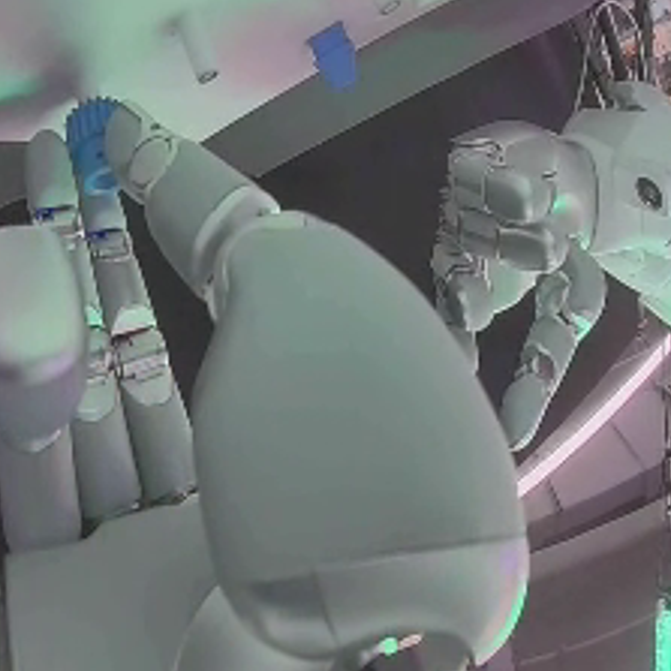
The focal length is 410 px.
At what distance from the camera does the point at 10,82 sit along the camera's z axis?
7.9 centimetres

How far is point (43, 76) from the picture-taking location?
88 mm

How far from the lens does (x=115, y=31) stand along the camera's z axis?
0.09 meters

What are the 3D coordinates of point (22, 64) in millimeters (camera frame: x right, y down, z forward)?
(-83, -59, 76)

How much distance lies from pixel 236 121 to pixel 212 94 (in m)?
0.08

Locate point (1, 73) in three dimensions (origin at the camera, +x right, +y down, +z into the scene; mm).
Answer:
(-88, -56, 73)

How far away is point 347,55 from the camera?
0.581 ft

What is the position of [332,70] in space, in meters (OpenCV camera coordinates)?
(0.003, -0.100, 0.178)

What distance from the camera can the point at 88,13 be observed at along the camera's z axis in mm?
76

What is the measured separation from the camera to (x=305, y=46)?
0.616 ft

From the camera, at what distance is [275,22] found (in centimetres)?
14.4

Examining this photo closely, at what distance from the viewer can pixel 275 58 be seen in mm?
183

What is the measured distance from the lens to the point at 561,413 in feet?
4.50

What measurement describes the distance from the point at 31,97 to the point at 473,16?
0.31 metres
